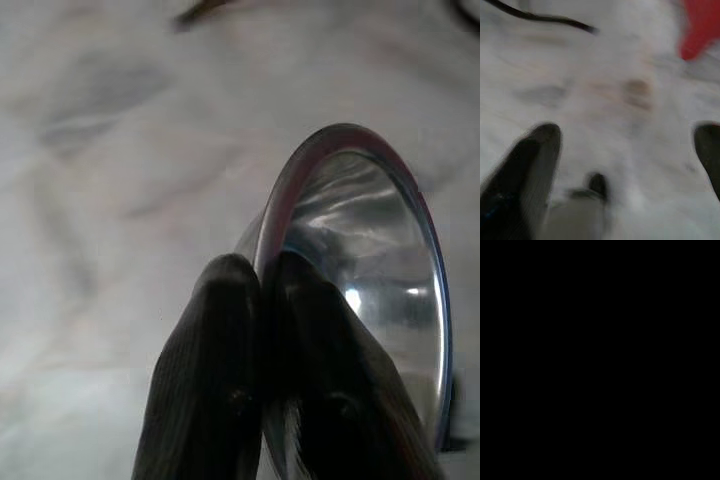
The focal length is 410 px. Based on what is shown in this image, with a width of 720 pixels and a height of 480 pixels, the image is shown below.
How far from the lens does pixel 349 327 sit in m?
0.067

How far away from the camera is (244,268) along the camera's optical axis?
0.260ft

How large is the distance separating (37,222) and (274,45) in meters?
0.578

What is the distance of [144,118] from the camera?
2.561 ft

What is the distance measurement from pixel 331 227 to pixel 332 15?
0.797m

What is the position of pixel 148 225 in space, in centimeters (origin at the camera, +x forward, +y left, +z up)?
(75.5, 17.1, 2.7)

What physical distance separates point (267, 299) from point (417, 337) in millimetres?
125

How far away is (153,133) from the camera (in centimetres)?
77.7

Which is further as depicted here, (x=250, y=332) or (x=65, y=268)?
(x=65, y=268)

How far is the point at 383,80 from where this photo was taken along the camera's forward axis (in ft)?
2.620

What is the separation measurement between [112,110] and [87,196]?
176 mm

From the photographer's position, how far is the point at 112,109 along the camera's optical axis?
783mm

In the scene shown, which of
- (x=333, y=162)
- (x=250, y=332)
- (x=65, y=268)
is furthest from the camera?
(x=65, y=268)

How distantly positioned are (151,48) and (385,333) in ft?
2.582

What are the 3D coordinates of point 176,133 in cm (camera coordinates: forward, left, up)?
(77.7, 12.2, 20.5)

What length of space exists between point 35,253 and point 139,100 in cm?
35.7

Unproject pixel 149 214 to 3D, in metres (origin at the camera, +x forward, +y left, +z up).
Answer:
(0.758, 0.170, 0.048)

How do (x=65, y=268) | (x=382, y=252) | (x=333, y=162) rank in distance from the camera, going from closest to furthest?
(x=333, y=162) → (x=382, y=252) → (x=65, y=268)

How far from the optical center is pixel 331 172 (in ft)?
0.477

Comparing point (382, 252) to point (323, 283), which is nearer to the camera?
point (323, 283)

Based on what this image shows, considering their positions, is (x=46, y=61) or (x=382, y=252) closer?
(x=382, y=252)

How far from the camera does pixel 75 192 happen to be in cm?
76.7

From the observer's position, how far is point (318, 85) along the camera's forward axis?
2.601 feet
